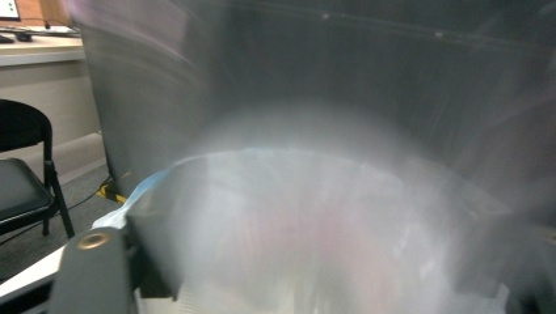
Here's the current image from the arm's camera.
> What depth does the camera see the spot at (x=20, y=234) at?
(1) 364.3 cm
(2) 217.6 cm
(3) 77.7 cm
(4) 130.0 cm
4
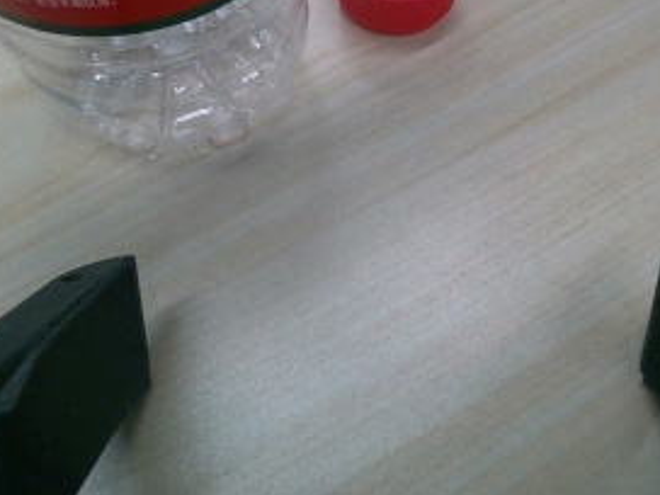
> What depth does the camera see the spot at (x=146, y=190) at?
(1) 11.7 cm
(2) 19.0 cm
1
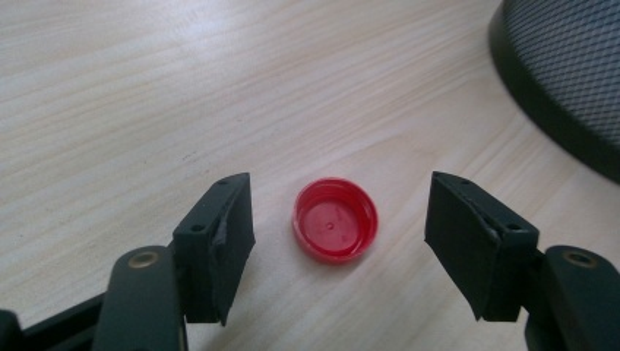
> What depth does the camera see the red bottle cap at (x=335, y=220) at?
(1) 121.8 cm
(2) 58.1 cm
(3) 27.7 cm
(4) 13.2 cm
4
